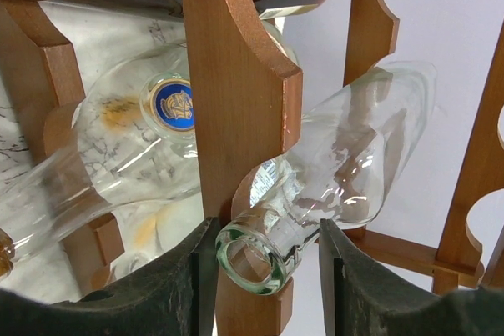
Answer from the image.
### If the wine bottle located at (330, 165) were dragged vertically to the bottom of the photo, would the bottom-left quarter contain it? Return JSON.
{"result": "no"}

### To set a cup down right next to the wine bottle located at (330, 165), which side of the image should it go on, right or left? Return JSON.
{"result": "right"}

